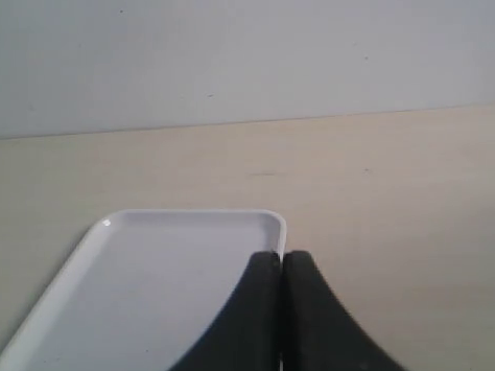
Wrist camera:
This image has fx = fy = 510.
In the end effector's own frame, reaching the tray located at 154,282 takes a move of 104 mm left, 192 mm down and 277 mm forward.
